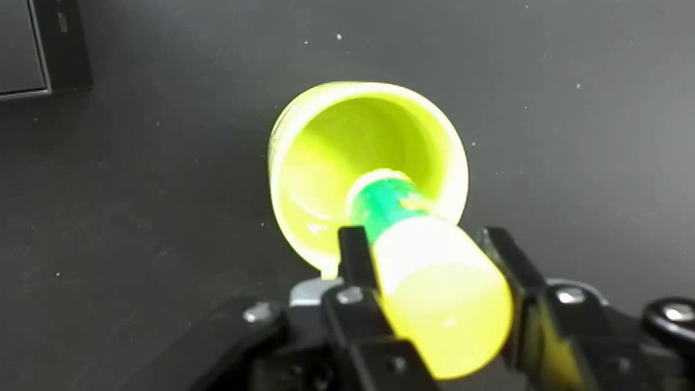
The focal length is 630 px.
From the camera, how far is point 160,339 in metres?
0.376

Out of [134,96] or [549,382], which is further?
[134,96]

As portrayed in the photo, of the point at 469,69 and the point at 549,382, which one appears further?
the point at 469,69

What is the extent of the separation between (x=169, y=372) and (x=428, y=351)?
0.063 metres

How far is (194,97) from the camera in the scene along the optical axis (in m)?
0.350

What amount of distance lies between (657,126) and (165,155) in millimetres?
294

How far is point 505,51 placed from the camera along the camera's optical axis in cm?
37.2

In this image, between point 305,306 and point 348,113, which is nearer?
point 305,306

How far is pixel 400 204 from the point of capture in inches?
7.13

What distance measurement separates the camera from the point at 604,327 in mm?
119

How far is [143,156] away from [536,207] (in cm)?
23.7

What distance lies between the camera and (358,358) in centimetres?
9.9

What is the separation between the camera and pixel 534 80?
37.8 centimetres

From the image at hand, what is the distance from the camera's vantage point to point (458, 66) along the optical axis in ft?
1.213

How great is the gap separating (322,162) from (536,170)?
0.133 m

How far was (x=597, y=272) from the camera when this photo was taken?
1.344ft

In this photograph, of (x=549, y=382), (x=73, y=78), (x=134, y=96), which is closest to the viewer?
(x=549, y=382)

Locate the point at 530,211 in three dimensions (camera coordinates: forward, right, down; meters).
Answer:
(0.394, 0.112, 0.010)

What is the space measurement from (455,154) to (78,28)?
0.682ft

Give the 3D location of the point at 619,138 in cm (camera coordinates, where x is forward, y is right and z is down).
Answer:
(39.3, 16.4, -3.4)

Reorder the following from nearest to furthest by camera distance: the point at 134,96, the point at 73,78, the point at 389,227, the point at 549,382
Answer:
the point at 549,382, the point at 389,227, the point at 73,78, the point at 134,96

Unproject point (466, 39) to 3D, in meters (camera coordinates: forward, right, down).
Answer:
(0.367, 0.068, -0.089)

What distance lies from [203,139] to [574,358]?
0.285 metres
